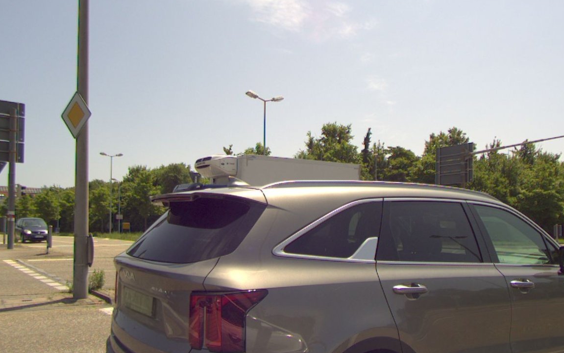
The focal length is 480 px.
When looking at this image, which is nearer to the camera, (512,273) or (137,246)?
(137,246)

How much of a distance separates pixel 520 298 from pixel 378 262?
1.27 m

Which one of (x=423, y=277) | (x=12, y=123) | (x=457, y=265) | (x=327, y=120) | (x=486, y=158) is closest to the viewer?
(x=423, y=277)

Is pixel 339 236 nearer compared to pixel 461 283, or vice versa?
pixel 461 283

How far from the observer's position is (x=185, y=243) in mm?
2198

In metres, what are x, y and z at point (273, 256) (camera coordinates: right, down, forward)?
(-0.04, 0.35, 2.18)

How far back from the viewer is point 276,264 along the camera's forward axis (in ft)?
7.57

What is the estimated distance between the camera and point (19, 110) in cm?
2275

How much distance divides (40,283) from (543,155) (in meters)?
57.6

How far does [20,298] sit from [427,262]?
7520 millimetres

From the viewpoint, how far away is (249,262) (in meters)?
2.26

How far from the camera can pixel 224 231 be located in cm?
229

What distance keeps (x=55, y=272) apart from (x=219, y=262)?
1097 centimetres

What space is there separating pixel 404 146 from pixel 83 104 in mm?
51699

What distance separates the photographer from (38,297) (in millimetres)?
7905

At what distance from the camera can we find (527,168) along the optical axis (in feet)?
169

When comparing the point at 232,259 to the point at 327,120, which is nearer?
the point at 232,259

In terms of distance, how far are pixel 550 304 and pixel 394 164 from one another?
180 feet

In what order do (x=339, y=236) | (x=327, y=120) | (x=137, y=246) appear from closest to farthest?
(x=137, y=246) → (x=339, y=236) → (x=327, y=120)

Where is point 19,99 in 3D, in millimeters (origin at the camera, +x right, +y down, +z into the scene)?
(-12507, -3482, 22761)

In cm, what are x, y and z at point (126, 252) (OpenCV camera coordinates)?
(-69, 32, 209)

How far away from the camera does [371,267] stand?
265cm

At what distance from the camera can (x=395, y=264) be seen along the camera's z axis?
2.82 m
